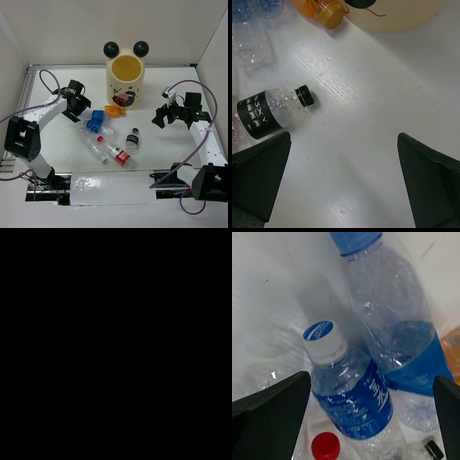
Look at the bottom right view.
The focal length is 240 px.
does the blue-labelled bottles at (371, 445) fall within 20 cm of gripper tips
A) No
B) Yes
B

